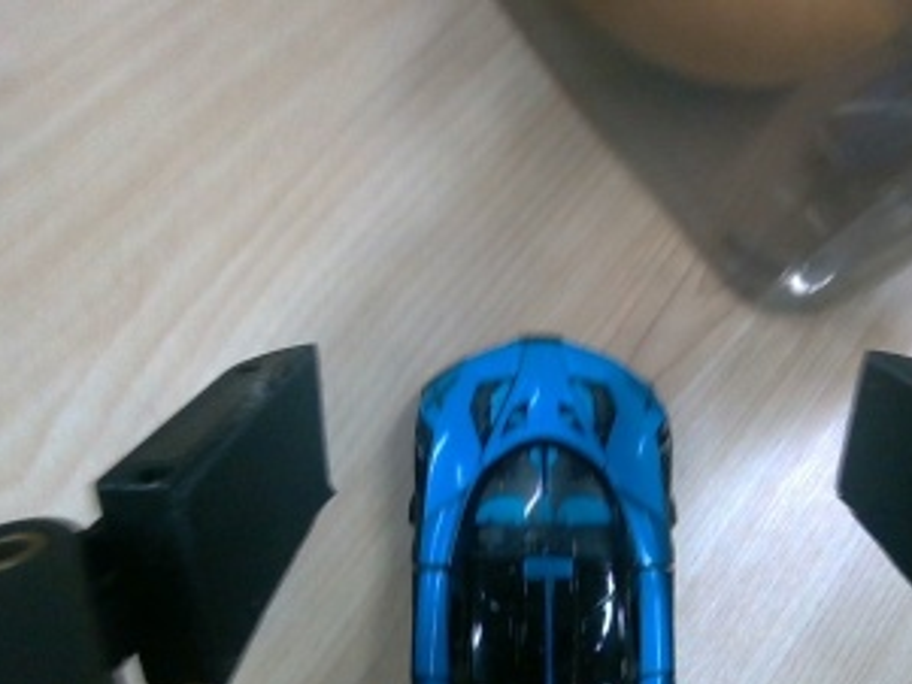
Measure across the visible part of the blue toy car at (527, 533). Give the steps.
Real size ≈ 6.2 cm
Endpoints: (416, 535), (668, 531)
Apparent size = √((668 − 416)² + (535 − 531)²) = 252 px
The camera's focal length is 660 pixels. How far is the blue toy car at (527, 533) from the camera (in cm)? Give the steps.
Distance from the camera = focal length × real size / apparent size = 660 × 6.2 / 252 = 16.2 cm
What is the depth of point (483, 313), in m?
0.203
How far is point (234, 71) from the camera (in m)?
0.225
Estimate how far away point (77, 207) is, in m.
0.208
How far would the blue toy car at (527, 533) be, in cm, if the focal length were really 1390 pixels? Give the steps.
Distance from the camera = focal length × real size / apparent size = 1390 × 6.2 / 252 = 34.2 cm
